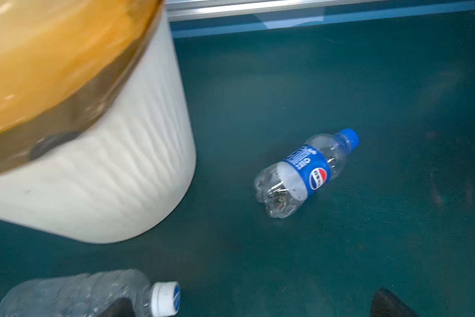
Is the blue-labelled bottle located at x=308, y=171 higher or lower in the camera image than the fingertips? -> higher
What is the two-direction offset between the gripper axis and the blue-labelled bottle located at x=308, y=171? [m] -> right 0.071 and down 0.046
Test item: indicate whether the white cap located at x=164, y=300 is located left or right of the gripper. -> left
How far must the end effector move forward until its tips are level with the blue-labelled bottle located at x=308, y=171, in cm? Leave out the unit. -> 18.1
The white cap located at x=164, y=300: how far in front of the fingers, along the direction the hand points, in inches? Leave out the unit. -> 3.4
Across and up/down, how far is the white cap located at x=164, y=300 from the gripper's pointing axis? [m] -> left 0.083 and down 0.127
